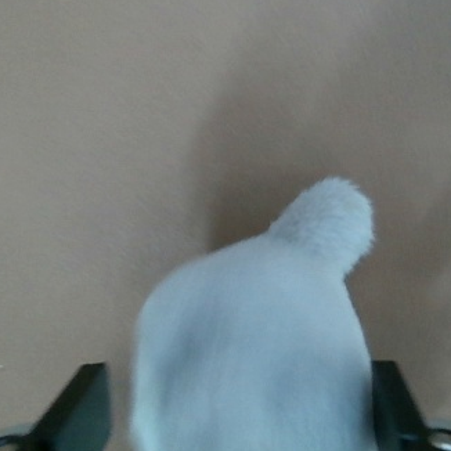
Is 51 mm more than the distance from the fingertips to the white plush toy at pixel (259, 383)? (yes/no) Yes.
